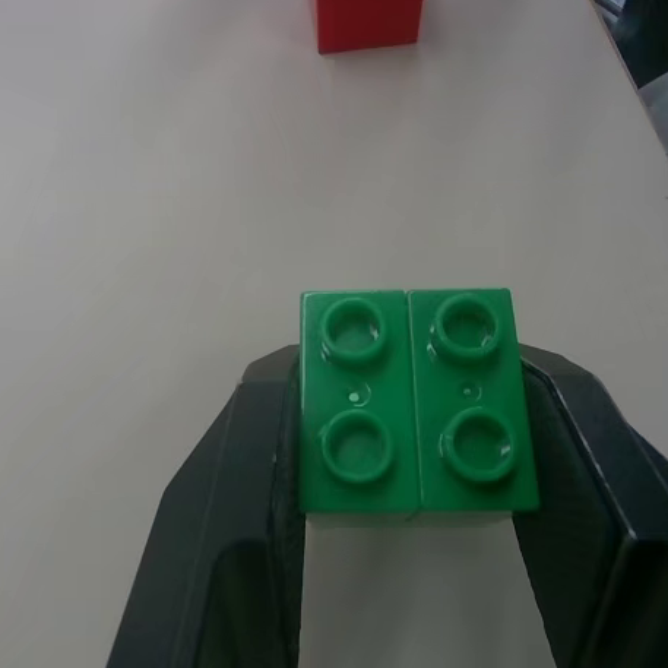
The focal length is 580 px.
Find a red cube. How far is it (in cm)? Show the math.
Location: (367, 5)
Edge pixels: (314, 10), (421, 10)
Size in pixels = 421 - 314 = 107 px
True size ≈ 3.0 cm
Depth = focal length · true size / size in pixels = 580 · 3.0 / 107 = 16.3 cm
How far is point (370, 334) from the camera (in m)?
0.085
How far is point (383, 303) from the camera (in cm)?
8.6
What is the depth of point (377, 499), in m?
0.075
